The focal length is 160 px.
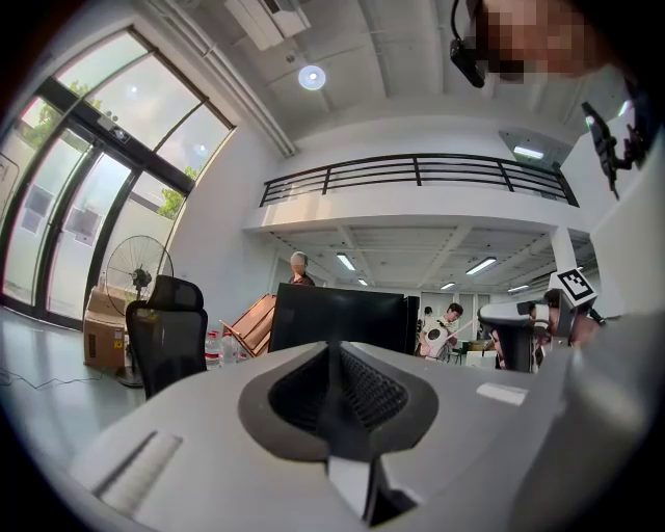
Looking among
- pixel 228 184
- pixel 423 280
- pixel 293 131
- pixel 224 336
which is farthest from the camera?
pixel 423 280

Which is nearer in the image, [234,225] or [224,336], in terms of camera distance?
[224,336]

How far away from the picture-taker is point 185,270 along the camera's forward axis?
6.305 ft

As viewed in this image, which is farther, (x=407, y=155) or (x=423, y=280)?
(x=423, y=280)

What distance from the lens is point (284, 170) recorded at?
3373 mm

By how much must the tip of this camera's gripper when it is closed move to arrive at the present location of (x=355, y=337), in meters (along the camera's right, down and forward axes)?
(0.048, 0.113, 0.234)

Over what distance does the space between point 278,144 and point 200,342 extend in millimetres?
4284

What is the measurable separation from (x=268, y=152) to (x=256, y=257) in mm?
2585

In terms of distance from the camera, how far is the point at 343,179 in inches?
98.53

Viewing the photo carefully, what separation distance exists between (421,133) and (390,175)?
1368 millimetres

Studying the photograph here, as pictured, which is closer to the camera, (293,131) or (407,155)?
(407,155)

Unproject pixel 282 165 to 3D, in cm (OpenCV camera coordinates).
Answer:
(-125.5, -253.9, 348.3)

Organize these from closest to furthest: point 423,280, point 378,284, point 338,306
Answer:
point 338,306 < point 423,280 < point 378,284

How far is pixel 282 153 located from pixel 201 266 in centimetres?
332.4

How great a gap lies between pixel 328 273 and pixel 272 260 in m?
3.004

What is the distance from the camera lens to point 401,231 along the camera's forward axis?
255.8 centimetres

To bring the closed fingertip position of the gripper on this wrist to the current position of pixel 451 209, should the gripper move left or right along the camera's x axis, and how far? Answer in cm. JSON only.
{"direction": "right", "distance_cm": 144.4}

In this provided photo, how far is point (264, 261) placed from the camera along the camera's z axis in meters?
3.449

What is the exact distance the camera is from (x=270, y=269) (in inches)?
142.70

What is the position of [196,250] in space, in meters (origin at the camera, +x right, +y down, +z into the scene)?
(-2.190, -0.243, 2.086)

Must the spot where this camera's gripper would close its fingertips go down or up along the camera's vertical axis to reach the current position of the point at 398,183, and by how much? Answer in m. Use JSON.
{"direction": "up", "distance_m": 1.330}

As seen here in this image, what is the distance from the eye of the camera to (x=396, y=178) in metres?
2.184

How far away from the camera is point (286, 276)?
4.178m

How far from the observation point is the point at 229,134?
2.319 meters

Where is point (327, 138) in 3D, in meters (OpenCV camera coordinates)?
(-0.091, -2.962, 3.063)

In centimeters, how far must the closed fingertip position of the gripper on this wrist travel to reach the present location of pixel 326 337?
27.9

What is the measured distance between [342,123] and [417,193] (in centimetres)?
268.6
